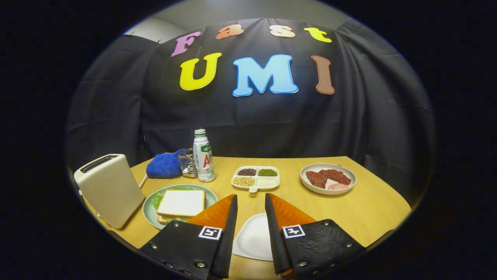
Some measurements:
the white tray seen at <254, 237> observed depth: 18.0 cm
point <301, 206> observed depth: 27.0 cm
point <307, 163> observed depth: 54.1 cm
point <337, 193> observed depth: 27.6 cm
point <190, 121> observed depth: 72.9 cm
